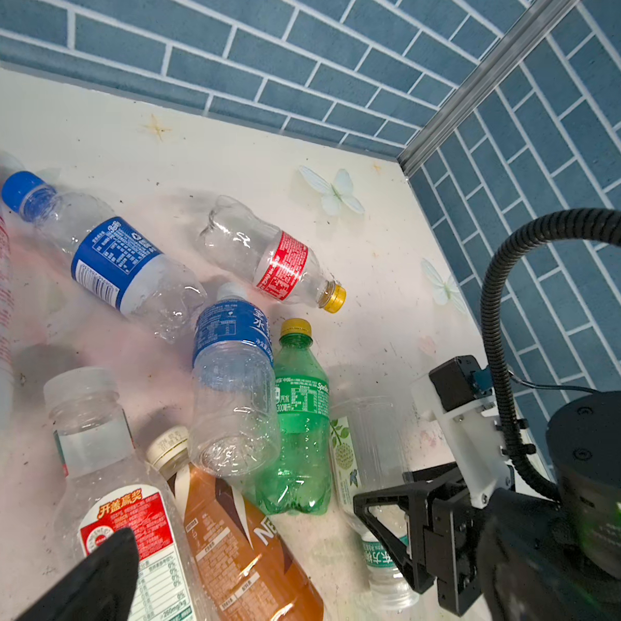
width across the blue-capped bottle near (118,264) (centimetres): 5
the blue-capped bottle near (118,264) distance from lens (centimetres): 25
